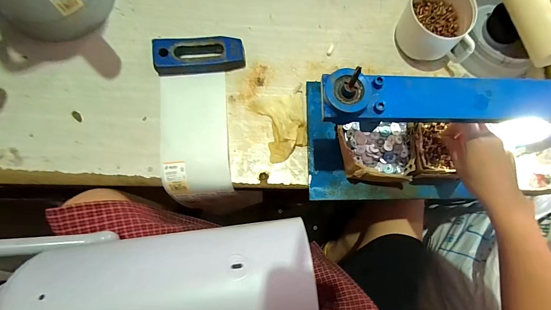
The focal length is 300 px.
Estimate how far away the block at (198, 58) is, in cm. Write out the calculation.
Opposite edges: (152, 57), (244, 53)
Physical size ~ 15.0 cm
Size in the image = sqrt((244 - 152)**2 + (57 - 53)**2) = 92 px
Depth = focal length * physical size / size in the image = 300 * 15.0 / 92 = 48.9 cm
